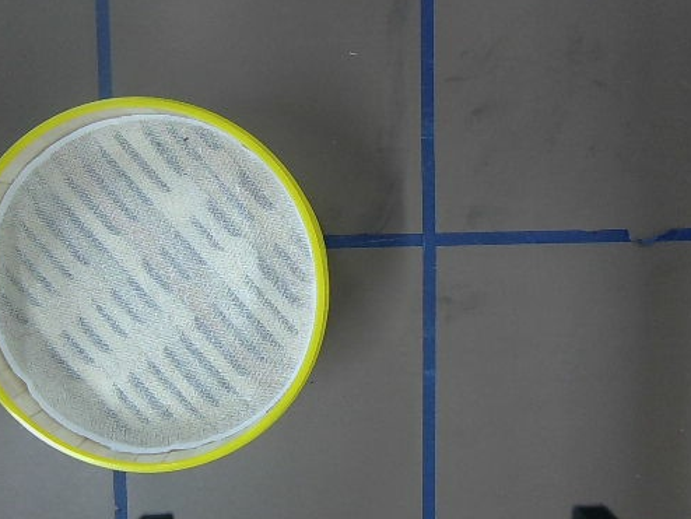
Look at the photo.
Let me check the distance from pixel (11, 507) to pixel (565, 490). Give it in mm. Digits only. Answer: 439
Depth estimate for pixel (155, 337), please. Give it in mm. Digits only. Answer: 428
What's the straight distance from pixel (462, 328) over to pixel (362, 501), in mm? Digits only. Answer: 158
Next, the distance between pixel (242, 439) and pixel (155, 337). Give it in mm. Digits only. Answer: 92
